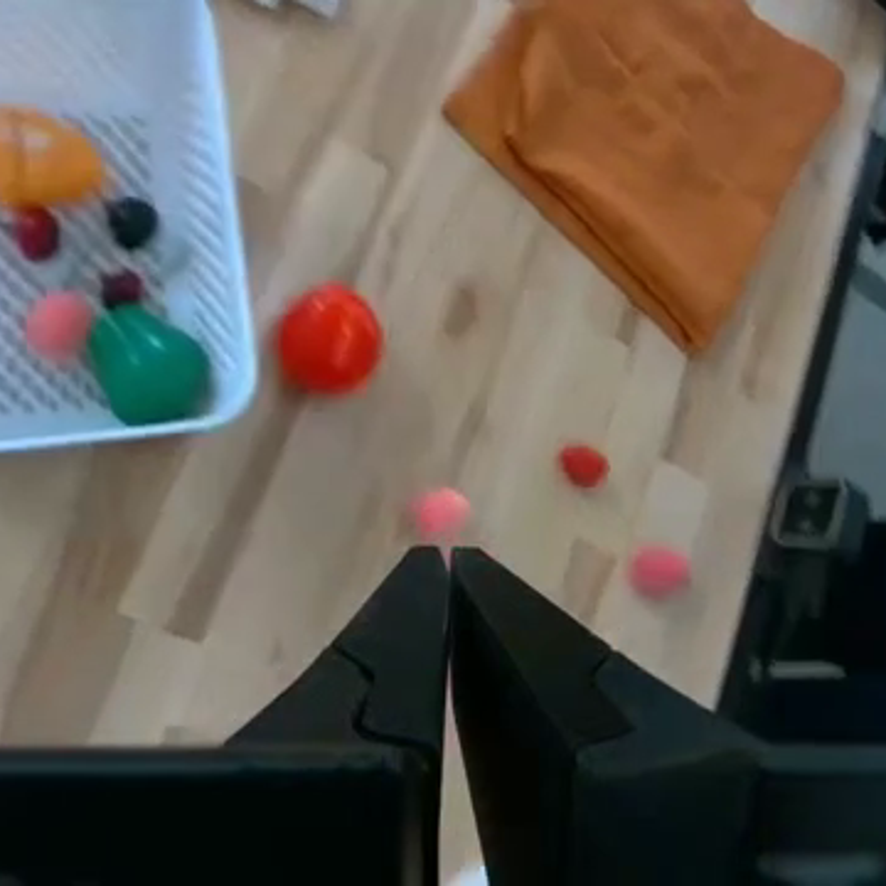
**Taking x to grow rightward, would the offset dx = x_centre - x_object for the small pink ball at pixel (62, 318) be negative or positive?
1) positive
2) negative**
1

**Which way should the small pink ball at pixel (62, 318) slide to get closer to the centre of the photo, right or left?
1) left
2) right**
2

